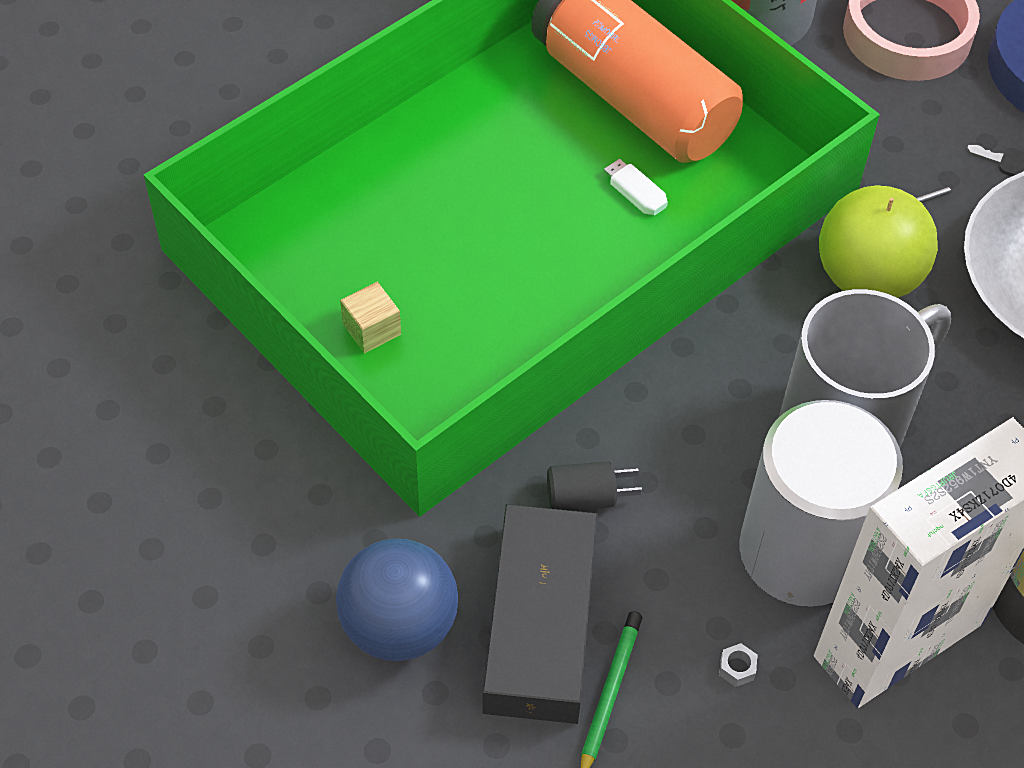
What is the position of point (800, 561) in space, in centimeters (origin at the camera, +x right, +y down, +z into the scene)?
(15.7, 9.7, 96.1)

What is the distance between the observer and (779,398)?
1.085 m

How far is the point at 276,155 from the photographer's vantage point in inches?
45.29

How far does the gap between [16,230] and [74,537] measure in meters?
0.235

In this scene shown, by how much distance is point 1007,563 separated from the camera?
92.9 centimetres

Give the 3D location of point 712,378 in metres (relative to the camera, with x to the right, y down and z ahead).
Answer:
(0.124, -0.003, 1.093)

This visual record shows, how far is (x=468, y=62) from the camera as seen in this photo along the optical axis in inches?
48.48

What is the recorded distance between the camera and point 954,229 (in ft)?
3.808

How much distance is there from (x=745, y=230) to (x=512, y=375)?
0.191m

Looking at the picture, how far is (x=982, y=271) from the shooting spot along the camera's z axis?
1.121 meters

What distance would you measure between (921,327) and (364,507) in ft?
1.110

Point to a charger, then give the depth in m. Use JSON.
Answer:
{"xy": [587, 485], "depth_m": 1.022}

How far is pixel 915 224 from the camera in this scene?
1081mm

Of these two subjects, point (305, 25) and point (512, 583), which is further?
point (305, 25)

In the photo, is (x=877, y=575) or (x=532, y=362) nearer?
(x=877, y=575)

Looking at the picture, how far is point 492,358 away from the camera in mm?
1094

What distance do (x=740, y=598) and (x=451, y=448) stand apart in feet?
0.611

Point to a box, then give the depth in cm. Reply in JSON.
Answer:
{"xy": [927, 566], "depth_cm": 83.8}

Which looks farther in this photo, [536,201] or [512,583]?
[536,201]
